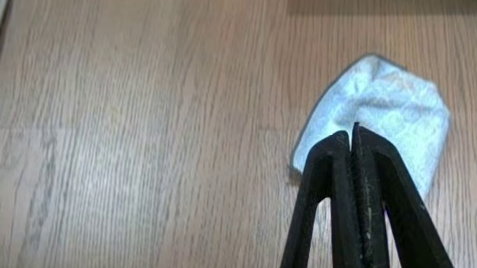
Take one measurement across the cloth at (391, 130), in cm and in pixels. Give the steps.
Physical size ≈ 17.4 cm
Opposite edges: (316, 106), (442, 147)
Size in pixels = √((442 - 316)² + (147 - 106)²) = 133 px
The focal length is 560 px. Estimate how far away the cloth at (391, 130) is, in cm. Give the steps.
Distance from the camera = focal length · physical size / size in pixels = 560 · 17.4 / 133 = 73.3 cm
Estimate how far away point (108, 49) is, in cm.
81.3
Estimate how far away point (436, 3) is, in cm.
82.8
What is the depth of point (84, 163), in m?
0.752
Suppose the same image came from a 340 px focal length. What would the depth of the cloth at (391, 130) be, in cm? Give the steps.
Distance from the camera = focal length · physical size / size in pixels = 340 · 17.4 / 133 = 44.5 cm
